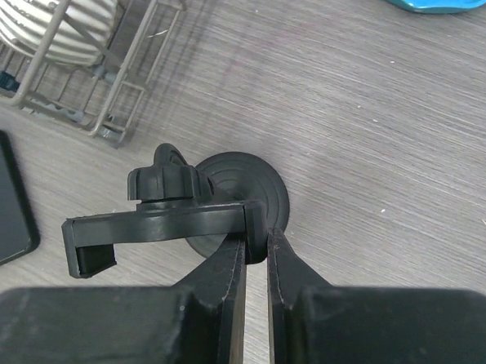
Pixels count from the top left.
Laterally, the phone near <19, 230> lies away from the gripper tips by 260 millimeters to the left.
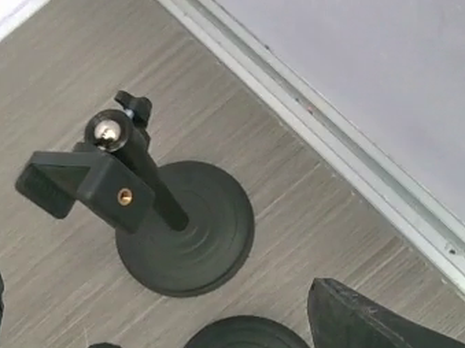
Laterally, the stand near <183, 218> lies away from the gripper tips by 17 millimeters to the right.
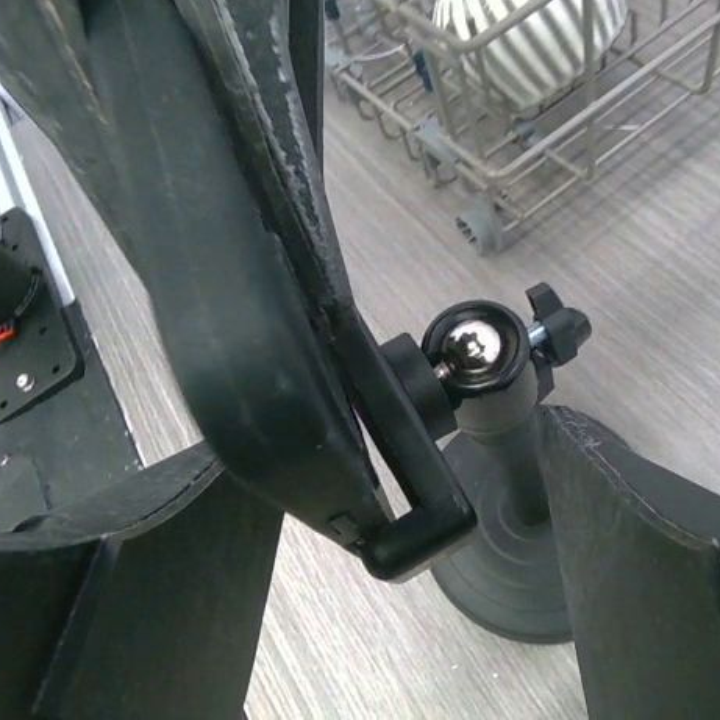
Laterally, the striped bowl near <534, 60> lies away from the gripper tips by 57 millimeters to the right.
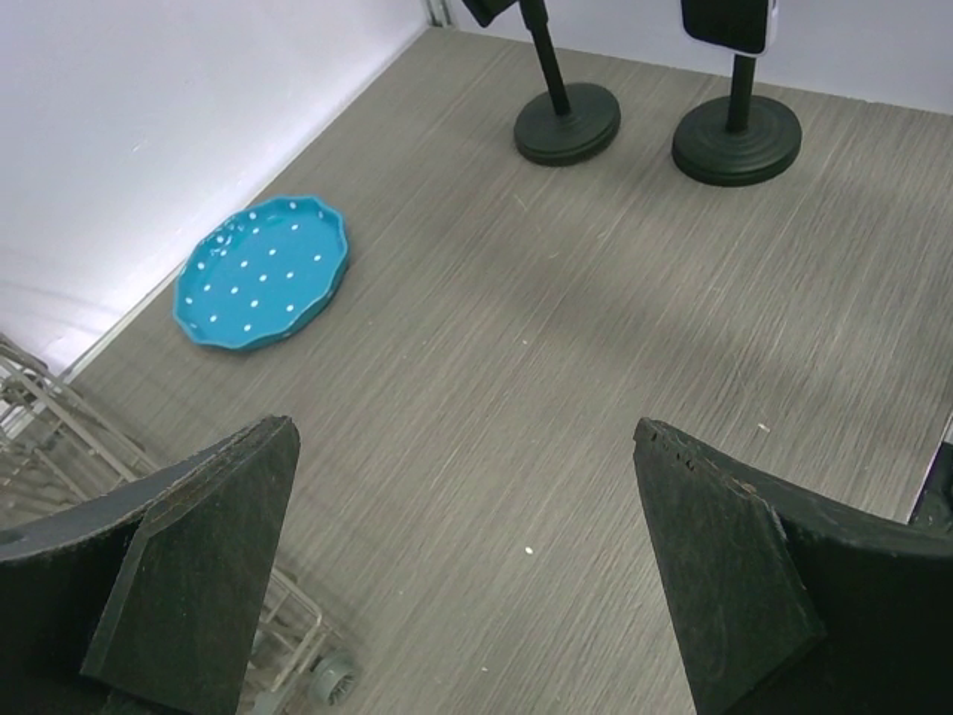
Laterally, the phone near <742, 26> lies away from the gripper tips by 202 millimeters to the right.
